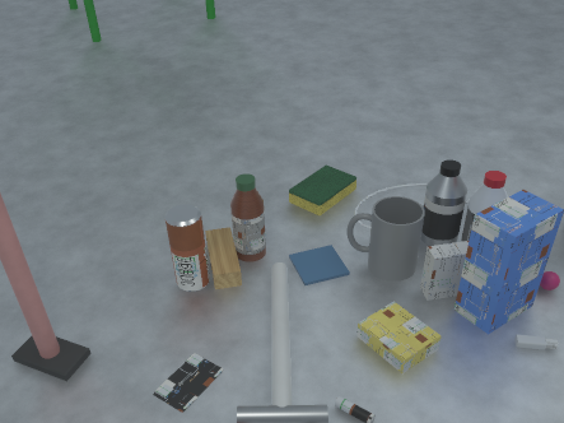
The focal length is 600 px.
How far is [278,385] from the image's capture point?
2.435ft

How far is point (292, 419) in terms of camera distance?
0.704 metres

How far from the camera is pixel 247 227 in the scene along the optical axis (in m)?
0.943

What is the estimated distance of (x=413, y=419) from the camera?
726 mm

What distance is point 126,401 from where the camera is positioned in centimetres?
75.4

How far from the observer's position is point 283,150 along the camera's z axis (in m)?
1.282

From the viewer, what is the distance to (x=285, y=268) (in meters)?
0.937

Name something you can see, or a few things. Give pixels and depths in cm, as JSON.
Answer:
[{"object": "box", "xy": [399, 336], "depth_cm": 80.2}, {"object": "sponge", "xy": [322, 190], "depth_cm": 110.2}, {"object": "hammer", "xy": [282, 372], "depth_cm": 75.8}]

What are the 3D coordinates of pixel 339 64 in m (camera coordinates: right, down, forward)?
(0.150, -0.387, 1.654)

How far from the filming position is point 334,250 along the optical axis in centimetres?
99.5
